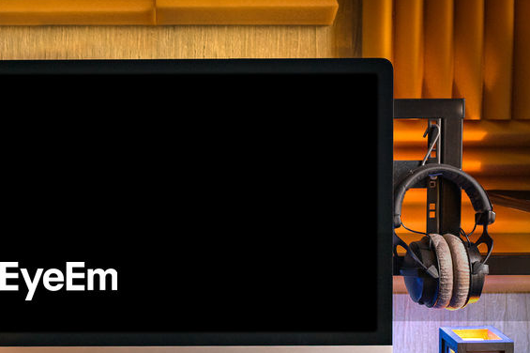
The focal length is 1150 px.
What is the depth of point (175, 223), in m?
1.47
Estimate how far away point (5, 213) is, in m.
1.46
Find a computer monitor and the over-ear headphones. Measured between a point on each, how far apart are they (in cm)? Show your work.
Computer monitor: pixel (151, 225), depth ≈ 146.9 cm
Over-ear headphones: pixel (446, 253), depth ≈ 156.3 cm
Offset in the image plane ≈ 40.2 cm
Depth offset = 156.3 - 146.9 = 9.4 cm
Straight-line distance = √(offset in the image plane² + depth offset²) = √(40.2² + 9.4²) = 41.3 cm
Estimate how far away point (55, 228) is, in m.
1.47
